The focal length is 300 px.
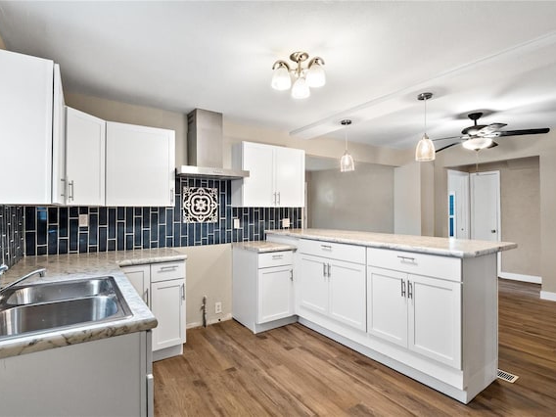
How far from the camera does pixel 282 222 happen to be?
4.09 metres

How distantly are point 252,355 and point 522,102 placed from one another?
3721mm

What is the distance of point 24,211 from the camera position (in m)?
2.48

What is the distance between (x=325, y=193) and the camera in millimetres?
7483

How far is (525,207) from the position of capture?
213 inches

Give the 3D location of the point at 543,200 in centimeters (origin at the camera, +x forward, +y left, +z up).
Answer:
(442, -386, 12)

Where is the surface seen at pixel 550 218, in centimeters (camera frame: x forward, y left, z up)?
(436, -390, -15)

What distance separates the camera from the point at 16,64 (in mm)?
1396

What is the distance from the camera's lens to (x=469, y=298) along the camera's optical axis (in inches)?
80.6

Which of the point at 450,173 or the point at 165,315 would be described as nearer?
the point at 165,315

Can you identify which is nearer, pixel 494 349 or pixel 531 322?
pixel 494 349

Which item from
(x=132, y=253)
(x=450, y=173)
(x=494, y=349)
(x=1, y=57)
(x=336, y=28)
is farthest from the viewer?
(x=450, y=173)

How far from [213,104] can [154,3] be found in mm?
1461

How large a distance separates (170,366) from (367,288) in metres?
1.79

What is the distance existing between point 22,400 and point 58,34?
1.97 m

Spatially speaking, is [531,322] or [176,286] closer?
[176,286]

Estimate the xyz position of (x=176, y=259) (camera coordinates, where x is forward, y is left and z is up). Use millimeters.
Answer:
(2602, 890, -450)

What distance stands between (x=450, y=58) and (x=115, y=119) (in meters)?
2.95

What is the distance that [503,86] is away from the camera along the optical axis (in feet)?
8.96

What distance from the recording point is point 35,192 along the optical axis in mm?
1471

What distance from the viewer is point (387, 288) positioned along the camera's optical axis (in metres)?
2.44

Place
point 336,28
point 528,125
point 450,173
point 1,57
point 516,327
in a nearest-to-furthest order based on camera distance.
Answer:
point 1,57 → point 336,28 → point 516,327 → point 528,125 → point 450,173

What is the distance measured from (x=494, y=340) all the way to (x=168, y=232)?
304 cm
